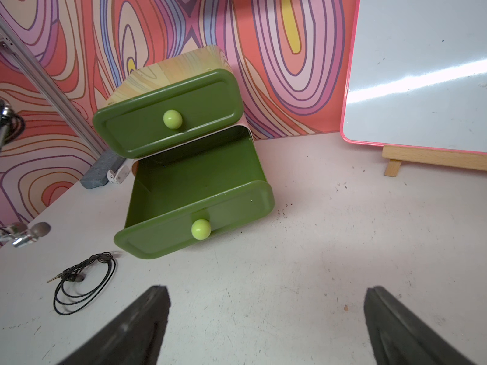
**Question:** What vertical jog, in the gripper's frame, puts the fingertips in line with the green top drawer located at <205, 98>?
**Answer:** Estimate: 57 mm up.

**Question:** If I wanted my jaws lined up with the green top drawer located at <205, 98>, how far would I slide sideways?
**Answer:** About 96 mm left, I think.

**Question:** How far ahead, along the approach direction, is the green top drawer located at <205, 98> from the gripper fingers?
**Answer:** About 253 mm.

